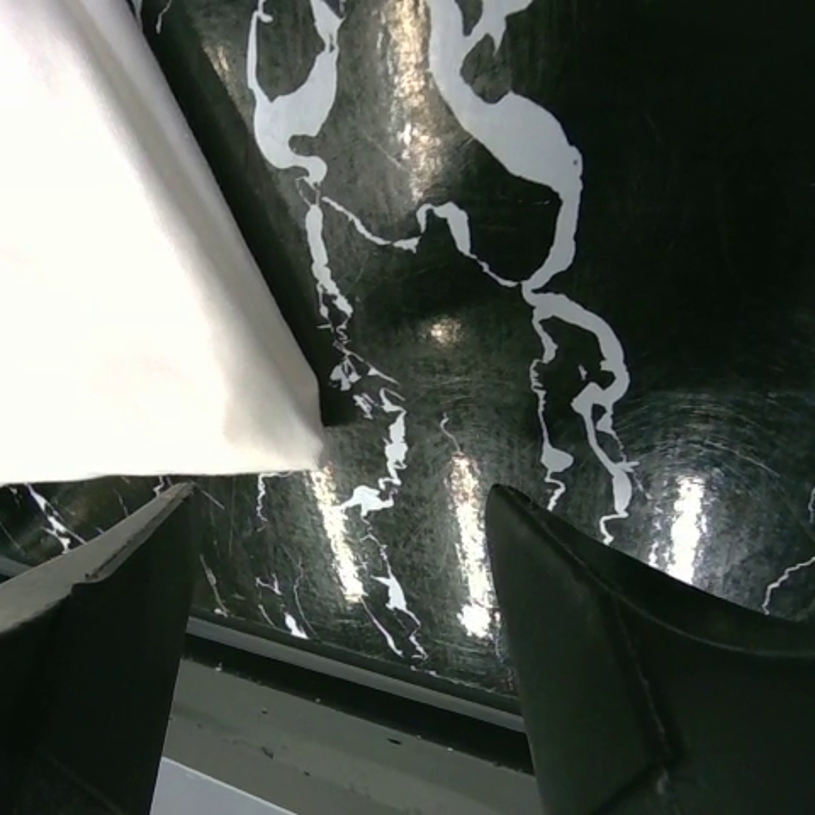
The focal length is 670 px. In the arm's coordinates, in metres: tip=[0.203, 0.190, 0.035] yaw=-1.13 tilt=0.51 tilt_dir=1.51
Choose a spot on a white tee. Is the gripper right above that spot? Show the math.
White tee: at (22, 255)
Spot straight below the gripper: (390, 433)
Offset right in the picture: about -0.092 m
Offset up in the picture: about 0.040 m
Picture right, in the arm's axes = (cos(yaw), sin(yaw)) = (cos(-1.13), sin(-1.13)) = (0.427, -0.904)
Picture up, in the arm's axes = (-sin(yaw), cos(yaw)) = (0.904, 0.427)
Move = offset right * picture right + offset up * picture up = -0.092 * (0.427, -0.904) + 0.040 * (0.904, 0.427) = (-0.003, 0.100) m
Goal = tip + move = (0.203, 0.190) + (-0.003, 0.100) = (0.200, 0.290) m
Distance to move = sqrt((-0.003)^2 + 0.100^2) = 0.100 m
Lined up (within 0.02 m)? 0.100 >= 0.02, so no
